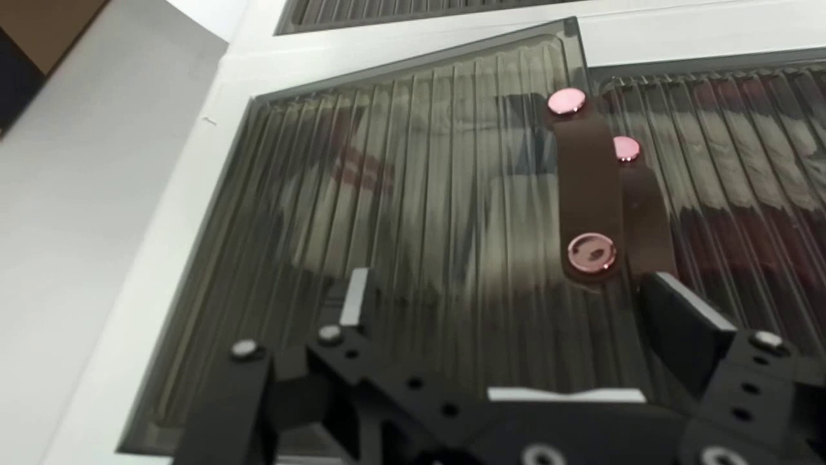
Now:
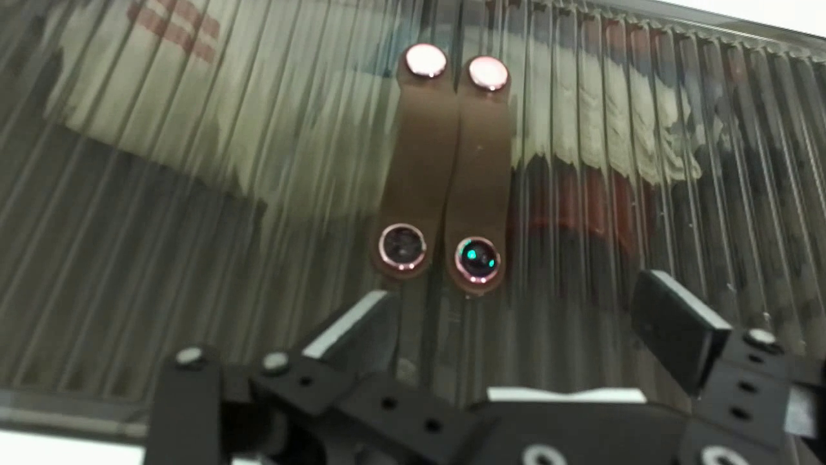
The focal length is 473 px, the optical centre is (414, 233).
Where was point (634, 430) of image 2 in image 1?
on the gripper
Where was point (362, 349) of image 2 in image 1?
on the gripper
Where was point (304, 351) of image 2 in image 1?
on the gripper
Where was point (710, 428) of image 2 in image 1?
on the gripper
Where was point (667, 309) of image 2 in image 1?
on the gripper
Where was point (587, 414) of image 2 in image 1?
on the gripper
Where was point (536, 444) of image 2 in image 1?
on the gripper
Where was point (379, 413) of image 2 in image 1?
on the gripper
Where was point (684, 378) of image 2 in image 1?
on the gripper
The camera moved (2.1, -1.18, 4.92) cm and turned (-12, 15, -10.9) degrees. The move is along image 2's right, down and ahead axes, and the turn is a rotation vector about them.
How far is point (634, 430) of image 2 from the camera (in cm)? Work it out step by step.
Match in image 1: it moves with the camera, so can't triangulate
Estimated depth: about 8.9 cm
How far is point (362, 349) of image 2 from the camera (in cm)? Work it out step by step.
Match in image 1: it moves with the camera, so can't triangulate
Estimated depth: about 11.0 cm
